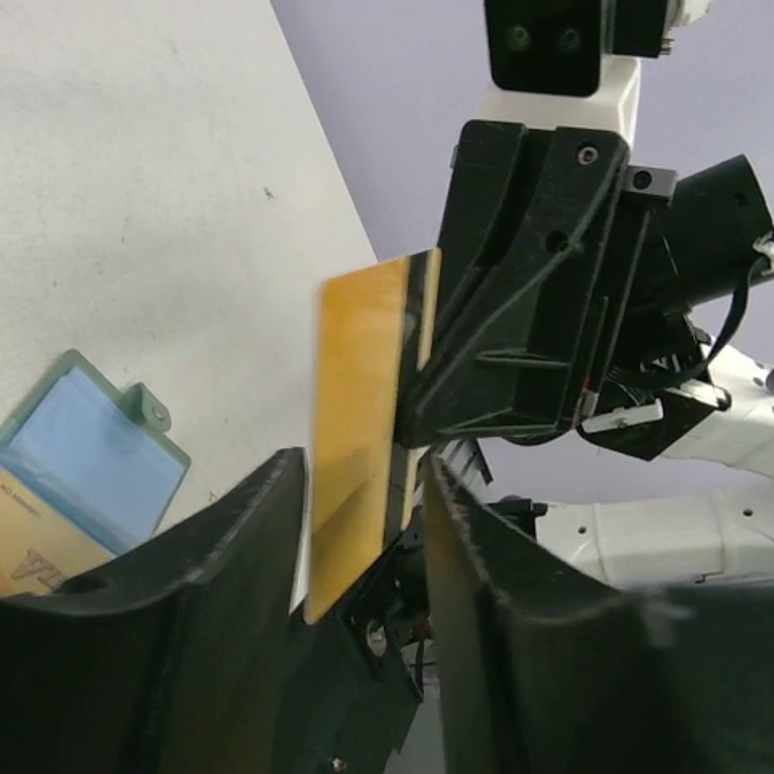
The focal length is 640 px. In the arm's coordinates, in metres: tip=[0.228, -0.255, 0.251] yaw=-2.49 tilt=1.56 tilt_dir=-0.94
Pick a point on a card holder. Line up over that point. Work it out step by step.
Card holder: at (47, 484)
Going straight down, the gripper lands at: (360, 467)
Offset right in the image ≈ 0.040 m, after correcting for the viewing angle (in raw pixels, the point is left of the landing spot)
Offset up in the image ≈ 0.081 m, after correcting for the viewing angle (in raw pixels, the point is below the landing spot)
Image right, in the arm's axes = (cos(yaw), sin(yaw)) = (cos(-2.49), sin(-2.49)) = (-0.795, -0.606)
Image up, in the arm's axes = (-sin(yaw), cos(yaw)) = (0.606, -0.795)
Move = offset right × image right + offset up × image up = 0.040 × (-0.795, -0.606) + 0.081 × (0.606, -0.795) = (0.017, -0.089) m
Goal = tip + move = (0.228, -0.255) + (0.017, -0.089) = (0.245, -0.344) m
Length of the move = √(0.017² + (-0.089)²) = 0.091 m
Lined up to begin with (within 0.02 m)? 0.091 ≥ 0.02, so no
